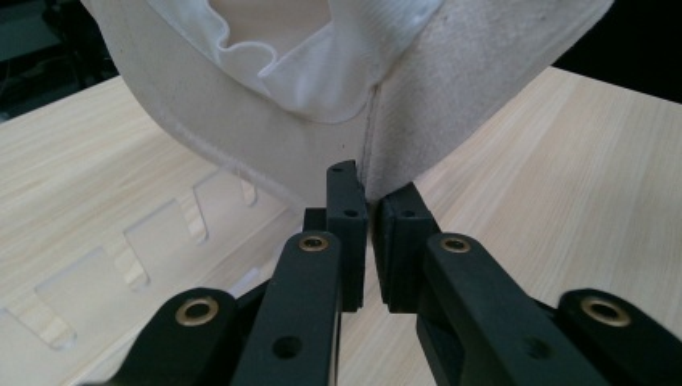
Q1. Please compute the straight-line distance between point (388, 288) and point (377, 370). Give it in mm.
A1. They're about 122 mm apart.

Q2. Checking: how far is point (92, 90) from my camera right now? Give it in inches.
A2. Around 14.6 in.

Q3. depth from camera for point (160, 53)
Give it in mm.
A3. Point (160, 53) sits about 173 mm away.

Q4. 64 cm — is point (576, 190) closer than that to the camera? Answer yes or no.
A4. yes

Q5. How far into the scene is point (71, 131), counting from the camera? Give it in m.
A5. 0.323 m from the camera.

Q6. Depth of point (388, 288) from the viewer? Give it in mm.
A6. About 89 mm.

